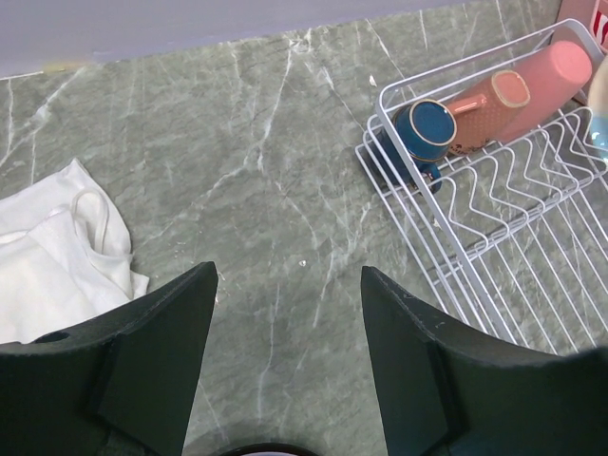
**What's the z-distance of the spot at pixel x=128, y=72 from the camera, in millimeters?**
Its depth is about 394 millimeters.

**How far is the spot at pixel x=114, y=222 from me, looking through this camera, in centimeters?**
Close to 34.7 centimeters.

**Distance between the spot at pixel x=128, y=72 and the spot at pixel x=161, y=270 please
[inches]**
Straight line: 8.5 inches.

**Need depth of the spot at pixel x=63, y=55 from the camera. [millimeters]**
About 368 millimeters.

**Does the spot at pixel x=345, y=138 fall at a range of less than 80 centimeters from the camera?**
yes

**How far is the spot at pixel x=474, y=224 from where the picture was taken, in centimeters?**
Somewhere near 46.4 centimeters.

